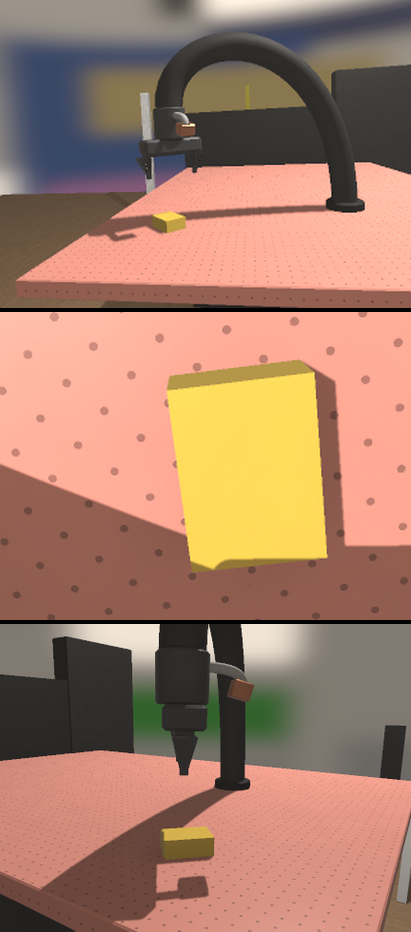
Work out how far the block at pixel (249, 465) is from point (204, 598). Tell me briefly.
Roughly 2.9 inches.
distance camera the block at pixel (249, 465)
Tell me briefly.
Close to 7.5 inches.
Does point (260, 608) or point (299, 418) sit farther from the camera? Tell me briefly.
I'd go with point (260, 608).
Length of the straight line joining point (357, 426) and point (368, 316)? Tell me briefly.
Straight line: 1.6 inches.
